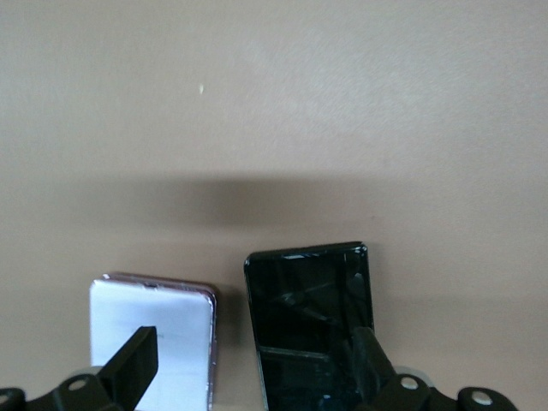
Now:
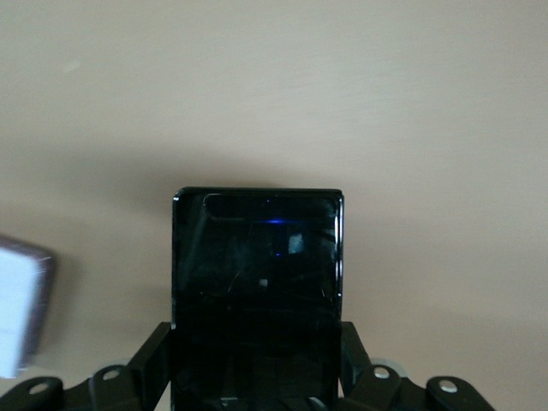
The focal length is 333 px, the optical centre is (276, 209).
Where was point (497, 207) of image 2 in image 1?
out of view
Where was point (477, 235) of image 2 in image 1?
out of view
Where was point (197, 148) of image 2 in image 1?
[352, 139]
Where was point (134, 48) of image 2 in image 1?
[268, 48]
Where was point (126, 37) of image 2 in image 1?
[258, 39]
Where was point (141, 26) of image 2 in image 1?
[272, 23]
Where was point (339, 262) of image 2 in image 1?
moved
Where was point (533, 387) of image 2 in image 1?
out of view
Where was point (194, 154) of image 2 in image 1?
[350, 146]
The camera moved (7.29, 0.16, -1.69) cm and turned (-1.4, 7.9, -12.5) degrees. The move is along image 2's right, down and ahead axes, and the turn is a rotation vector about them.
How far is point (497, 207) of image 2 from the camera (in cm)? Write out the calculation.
Same point in image 1: out of view, so can't triangulate
Depth by eye: about 21.8 cm
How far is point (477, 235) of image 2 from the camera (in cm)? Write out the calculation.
Same point in image 1: out of view, so can't triangulate
Depth by eye: about 22.2 cm
